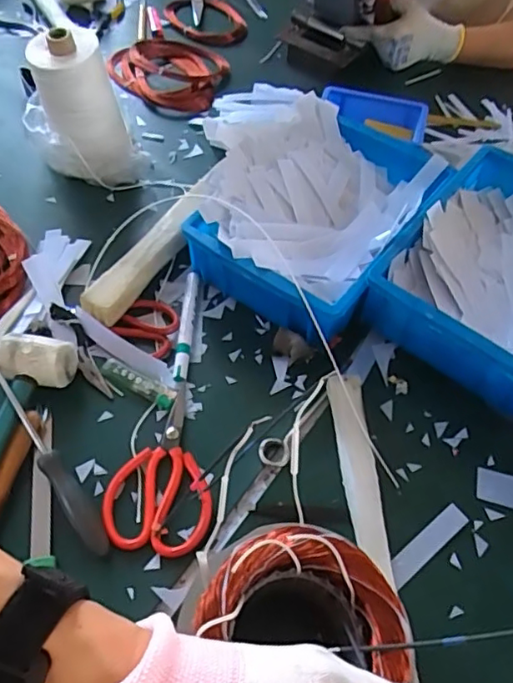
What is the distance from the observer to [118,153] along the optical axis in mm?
732

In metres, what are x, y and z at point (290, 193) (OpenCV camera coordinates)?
(0.038, -0.166, 0.647)

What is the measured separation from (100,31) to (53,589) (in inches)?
38.42

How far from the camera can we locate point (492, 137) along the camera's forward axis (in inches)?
33.07

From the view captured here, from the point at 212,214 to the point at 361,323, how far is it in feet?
0.651

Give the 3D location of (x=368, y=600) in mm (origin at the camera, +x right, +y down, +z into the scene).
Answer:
(70, 163, 364)

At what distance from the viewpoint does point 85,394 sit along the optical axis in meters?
0.584

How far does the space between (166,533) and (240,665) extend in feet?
0.924

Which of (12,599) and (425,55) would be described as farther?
(425,55)

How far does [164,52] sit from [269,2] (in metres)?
0.251

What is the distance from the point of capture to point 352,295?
1.851ft

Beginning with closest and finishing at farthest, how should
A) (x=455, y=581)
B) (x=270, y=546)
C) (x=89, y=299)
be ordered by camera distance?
(x=270, y=546) → (x=455, y=581) → (x=89, y=299)

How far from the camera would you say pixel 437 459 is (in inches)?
21.93

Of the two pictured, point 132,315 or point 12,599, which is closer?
point 12,599

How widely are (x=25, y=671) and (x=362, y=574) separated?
0.707ft

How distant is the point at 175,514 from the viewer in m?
0.514

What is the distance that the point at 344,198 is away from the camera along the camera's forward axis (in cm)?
68.0

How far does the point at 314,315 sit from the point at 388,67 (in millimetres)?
575

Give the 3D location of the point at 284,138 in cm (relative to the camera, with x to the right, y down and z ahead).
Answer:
(3.2, -23.5, 67.1)

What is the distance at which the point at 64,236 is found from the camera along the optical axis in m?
0.685

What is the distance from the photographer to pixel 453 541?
510mm

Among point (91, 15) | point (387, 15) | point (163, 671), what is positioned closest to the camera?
point (163, 671)

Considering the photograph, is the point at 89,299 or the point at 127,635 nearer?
the point at 127,635
